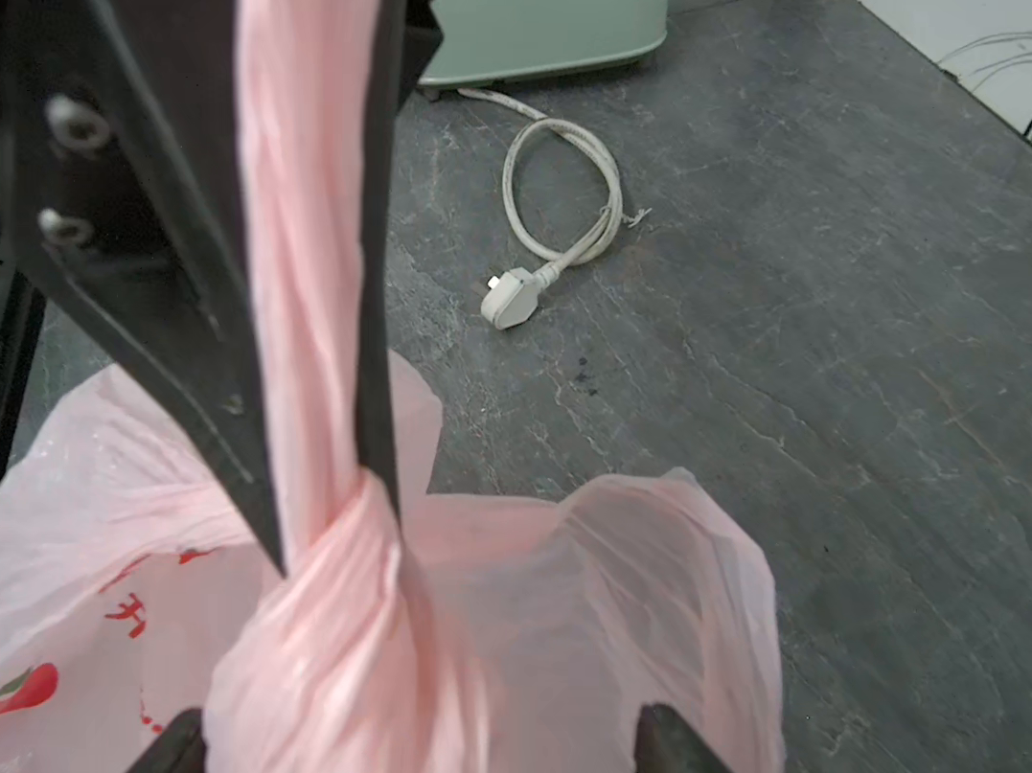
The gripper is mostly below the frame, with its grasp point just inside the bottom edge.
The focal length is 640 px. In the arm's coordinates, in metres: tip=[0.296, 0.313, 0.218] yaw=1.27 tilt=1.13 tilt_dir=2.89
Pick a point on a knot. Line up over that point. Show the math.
Knot: pixel (351, 556)
Where the gripper would land: (431, 735)
Gap right in the image ≈ -0.006 m
Gap up in the image ≈ 0.011 m
Image right, in the arm's axes = (cos(yaw), sin(yaw)) = (cos(1.27), sin(1.27)) = (0.296, 0.955)
Image up, in the arm's axes = (-sin(yaw), cos(yaw)) = (-0.955, 0.296)
Move = gap right × image right + gap up × image up = -0.006 × (0.296, 0.955) + 0.011 × (-0.955, 0.296) = (-0.012, -0.002) m
Target = tip + move = (0.296, 0.313) + (-0.012, -0.002) = (0.284, 0.311) m
Distance to move = √((-0.012)² + (-0.002)²) = 0.012 m
Lined up before moving (within 0.02 m)? 0.012 < 0.02, so yes
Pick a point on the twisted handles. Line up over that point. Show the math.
Twisted handles: pixel (300, 197)
Where the gripper would land: (431, 735)
Gap right in the image ≈ -0.009 m
Gap up in the image ≈ 0.037 m
Image right, in the arm's axes = (cos(yaw), sin(yaw)) = (cos(1.27), sin(1.27)) = (0.296, 0.955)
Image up, in the arm's axes = (-sin(yaw), cos(yaw)) = (-0.955, 0.296)
Move = gap right × image right + gap up × image up = -0.009 × (0.296, 0.955) + 0.037 × (-0.955, 0.296) = (-0.038, 0.002) m
Target = tip + move = (0.296, 0.313) + (-0.038, 0.002) = (0.258, 0.315) m
Distance to move = √((-0.038)² + 0.002²) = 0.038 m
Lined up before moving (within 0.02 m)? 0.038 ≥ 0.02, so no
